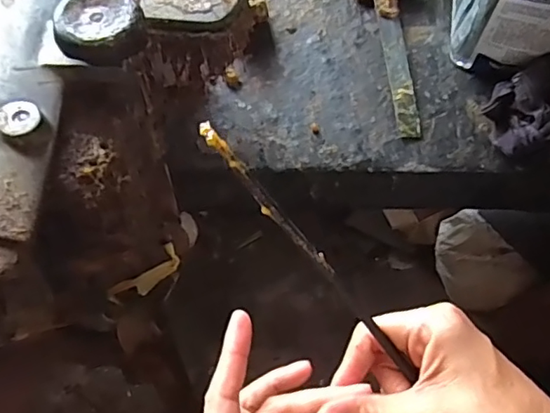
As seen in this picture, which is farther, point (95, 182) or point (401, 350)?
point (95, 182)

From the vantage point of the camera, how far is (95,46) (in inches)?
14.12

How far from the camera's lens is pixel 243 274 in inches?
54.19

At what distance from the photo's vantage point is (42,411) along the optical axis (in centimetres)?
125.3

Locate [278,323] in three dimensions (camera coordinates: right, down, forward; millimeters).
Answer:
(11, 283, 1331)

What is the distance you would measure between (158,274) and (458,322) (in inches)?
12.46

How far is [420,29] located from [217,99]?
25.0 cm

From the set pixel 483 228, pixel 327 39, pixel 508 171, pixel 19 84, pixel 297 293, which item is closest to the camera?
pixel 19 84

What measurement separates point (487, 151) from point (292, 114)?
217mm

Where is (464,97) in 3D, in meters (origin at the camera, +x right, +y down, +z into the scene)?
(0.216, -0.124, 0.604)

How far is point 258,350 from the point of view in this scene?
51.98 inches

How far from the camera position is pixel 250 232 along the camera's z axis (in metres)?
1.435

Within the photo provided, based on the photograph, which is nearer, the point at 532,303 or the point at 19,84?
the point at 19,84

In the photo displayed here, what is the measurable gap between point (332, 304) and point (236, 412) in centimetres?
103.4

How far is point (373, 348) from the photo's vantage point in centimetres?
29.6

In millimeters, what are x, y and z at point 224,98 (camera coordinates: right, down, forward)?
(-55, -121, 622)

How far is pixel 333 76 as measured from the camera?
62.3cm

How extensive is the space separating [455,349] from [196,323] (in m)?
1.122

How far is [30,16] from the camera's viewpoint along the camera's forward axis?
0.400 meters

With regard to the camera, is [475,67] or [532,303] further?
[532,303]

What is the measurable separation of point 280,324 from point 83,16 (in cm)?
105.0

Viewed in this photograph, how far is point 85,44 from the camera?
35.8 centimetres

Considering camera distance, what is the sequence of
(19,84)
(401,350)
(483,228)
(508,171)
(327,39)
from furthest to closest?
(483,228)
(327,39)
(508,171)
(19,84)
(401,350)
